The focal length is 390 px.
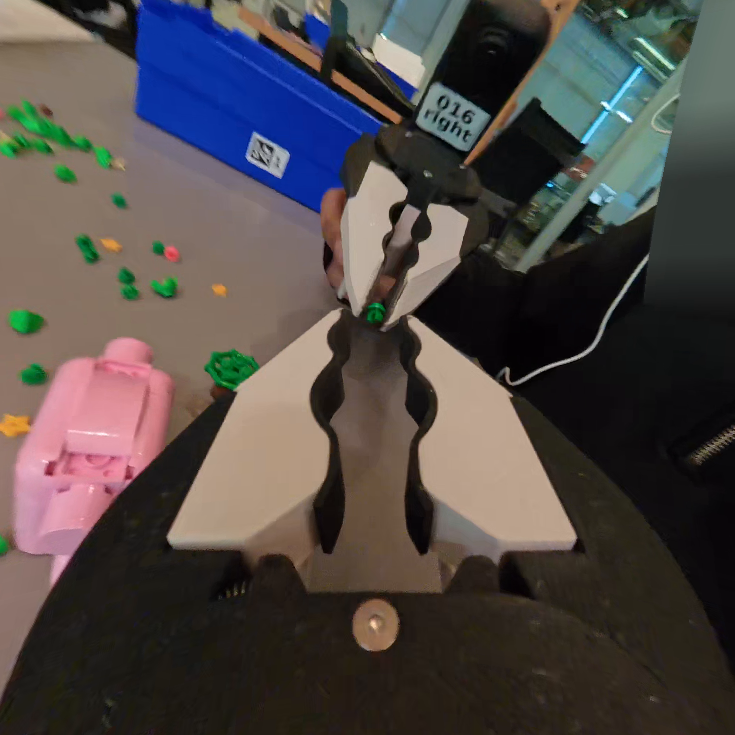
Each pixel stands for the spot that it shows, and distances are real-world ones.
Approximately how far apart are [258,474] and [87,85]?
20.72 inches

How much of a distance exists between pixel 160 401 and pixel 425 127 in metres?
0.23

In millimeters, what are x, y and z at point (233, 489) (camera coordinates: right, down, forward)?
(-24, 22, 74)

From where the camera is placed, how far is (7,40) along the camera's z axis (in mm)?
387

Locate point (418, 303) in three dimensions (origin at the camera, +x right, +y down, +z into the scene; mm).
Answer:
(24, -29, 176)

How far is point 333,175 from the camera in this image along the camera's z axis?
1.452 ft

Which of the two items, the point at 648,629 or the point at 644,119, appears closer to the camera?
the point at 648,629

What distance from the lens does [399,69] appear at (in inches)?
87.42

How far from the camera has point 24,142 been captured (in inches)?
10.95

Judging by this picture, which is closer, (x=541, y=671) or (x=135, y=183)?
(x=541, y=671)

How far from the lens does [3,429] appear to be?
0.496 ft

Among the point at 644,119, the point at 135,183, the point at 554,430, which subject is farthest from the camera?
the point at 644,119

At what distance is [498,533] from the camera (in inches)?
2.56

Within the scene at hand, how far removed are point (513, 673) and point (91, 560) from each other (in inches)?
2.45

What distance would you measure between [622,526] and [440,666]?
4.0 cm

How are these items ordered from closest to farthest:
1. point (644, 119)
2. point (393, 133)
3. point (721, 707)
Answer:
point (721, 707), point (393, 133), point (644, 119)

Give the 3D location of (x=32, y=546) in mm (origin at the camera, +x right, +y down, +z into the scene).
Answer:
(-104, 56, 129)

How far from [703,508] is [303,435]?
224 millimetres

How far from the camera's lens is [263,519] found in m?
0.07

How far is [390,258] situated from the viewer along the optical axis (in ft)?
0.81

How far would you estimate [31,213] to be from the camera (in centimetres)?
24.0

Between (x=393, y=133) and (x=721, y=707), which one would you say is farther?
(x=393, y=133)

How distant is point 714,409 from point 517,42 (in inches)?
8.53
